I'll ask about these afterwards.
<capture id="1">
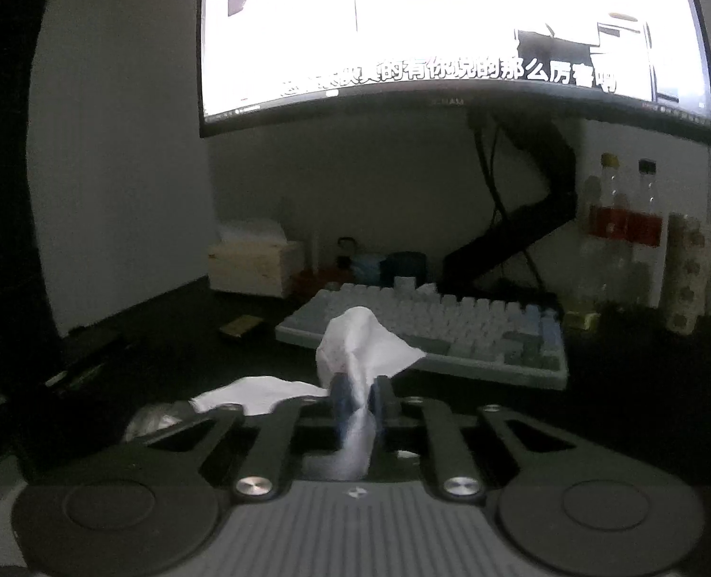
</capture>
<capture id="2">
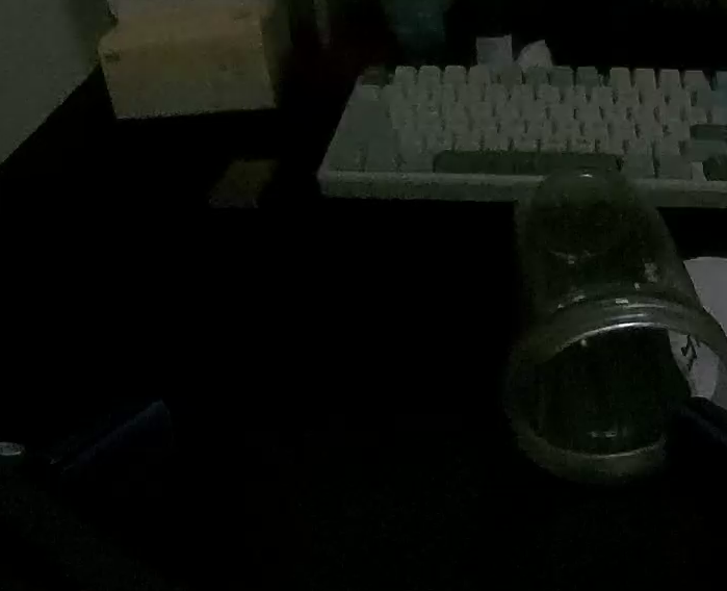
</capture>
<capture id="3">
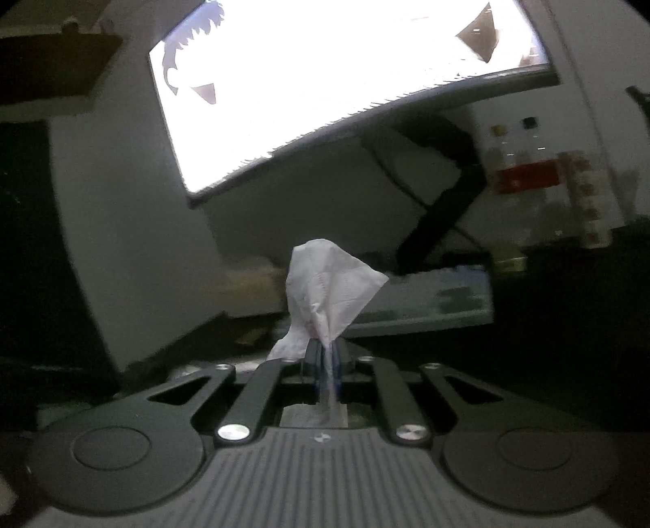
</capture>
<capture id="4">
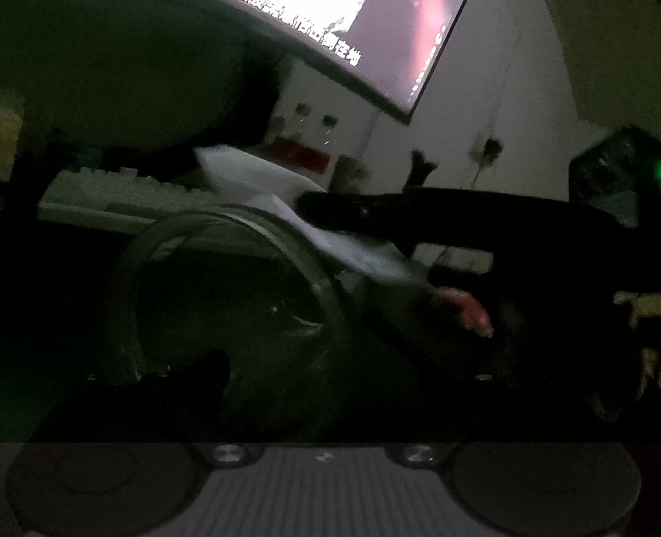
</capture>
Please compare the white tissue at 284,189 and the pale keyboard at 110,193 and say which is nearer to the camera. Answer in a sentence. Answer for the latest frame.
Between the white tissue at 284,189 and the pale keyboard at 110,193, the lens is nearest to the white tissue.
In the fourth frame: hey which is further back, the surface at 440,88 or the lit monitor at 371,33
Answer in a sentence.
Comparing how far the surface at 440,88 and the lit monitor at 371,33 are from the camera, the farther is the surface at 440,88.
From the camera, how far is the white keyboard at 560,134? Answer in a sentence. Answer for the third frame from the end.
In camera coordinates, the white keyboard at 560,134 has a depth of 507 millimetres.
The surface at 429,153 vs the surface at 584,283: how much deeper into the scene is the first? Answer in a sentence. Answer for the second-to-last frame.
The surface at 429,153 is farther from the camera than the surface at 584,283 by 261 millimetres.
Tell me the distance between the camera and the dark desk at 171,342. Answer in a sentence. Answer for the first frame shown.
The range from the camera to the dark desk at 171,342 is 401 millimetres.
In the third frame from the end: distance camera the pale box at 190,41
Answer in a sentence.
In camera coordinates, the pale box at 190,41 has a depth of 592 millimetres.
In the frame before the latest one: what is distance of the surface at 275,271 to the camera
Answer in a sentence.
From the lens, the surface at 275,271 is about 625 millimetres away.
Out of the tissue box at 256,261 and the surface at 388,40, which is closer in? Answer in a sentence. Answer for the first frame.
Between the tissue box at 256,261 and the surface at 388,40, the lens is nearest to the surface at 388,40.
